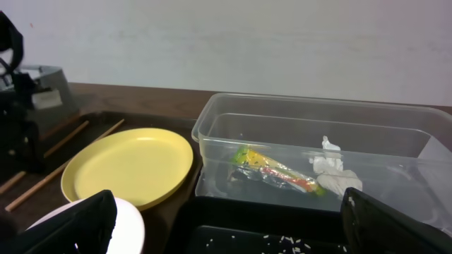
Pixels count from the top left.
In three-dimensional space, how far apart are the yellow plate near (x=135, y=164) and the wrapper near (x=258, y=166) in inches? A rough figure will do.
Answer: 8 in
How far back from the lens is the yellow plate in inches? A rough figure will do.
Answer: 14 in
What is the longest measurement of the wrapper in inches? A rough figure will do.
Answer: 4 in
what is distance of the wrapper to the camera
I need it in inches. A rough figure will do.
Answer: 11 in
